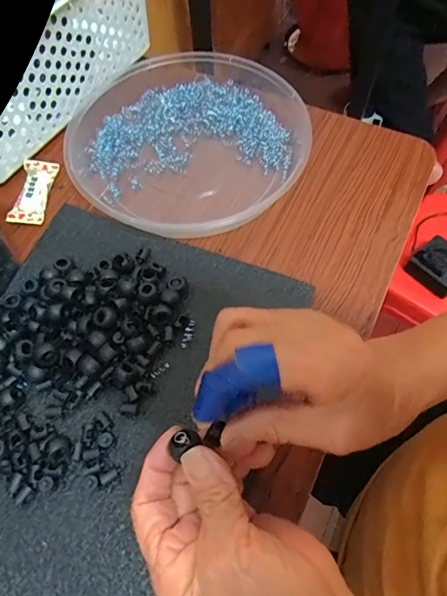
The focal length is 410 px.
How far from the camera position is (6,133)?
38.8cm

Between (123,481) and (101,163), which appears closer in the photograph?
(123,481)

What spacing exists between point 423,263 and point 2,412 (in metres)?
0.583

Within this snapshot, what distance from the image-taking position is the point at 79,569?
260 mm

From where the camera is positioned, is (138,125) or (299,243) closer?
(299,243)

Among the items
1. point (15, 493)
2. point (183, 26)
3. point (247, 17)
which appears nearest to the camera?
point (15, 493)

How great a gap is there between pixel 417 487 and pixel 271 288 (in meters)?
0.181

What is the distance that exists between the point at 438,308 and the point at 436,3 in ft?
1.851

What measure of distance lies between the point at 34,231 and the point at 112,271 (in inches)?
4.24

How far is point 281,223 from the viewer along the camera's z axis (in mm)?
390

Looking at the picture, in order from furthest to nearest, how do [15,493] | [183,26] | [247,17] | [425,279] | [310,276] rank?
[247,17], [183,26], [425,279], [310,276], [15,493]

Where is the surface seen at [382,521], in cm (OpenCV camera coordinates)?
(12.0, 16.8, 30.7)

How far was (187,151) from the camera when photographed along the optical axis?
426mm

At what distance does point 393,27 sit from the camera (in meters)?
0.823

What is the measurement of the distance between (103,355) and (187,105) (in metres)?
0.300

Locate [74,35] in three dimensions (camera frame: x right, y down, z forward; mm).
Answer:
(-144, -255, 396)

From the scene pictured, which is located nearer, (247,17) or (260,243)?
(260,243)

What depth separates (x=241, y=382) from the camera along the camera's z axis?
0.600 ft

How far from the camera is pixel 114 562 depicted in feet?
0.855

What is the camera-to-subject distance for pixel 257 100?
0.448 m

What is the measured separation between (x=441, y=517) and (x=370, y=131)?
14.20 inches

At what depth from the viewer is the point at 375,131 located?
1.421 ft

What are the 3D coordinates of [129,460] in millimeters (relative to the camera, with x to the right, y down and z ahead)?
(-67, 115, 289)
